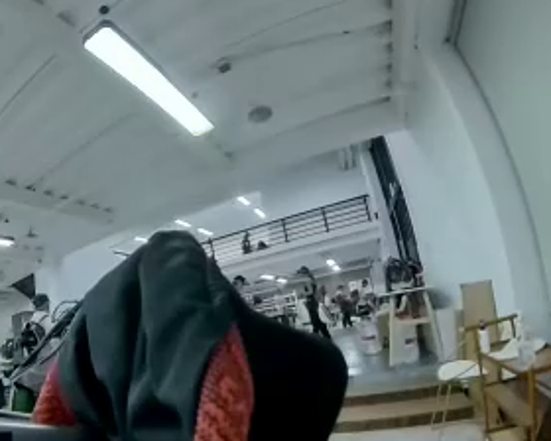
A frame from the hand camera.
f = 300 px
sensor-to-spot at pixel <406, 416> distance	1.96 m
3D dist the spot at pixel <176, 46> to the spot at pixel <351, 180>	4.43 m
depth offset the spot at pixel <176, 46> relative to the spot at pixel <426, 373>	-0.49 m
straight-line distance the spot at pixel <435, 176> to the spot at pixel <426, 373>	1.74 m
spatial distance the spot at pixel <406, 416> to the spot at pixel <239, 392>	2.59 m
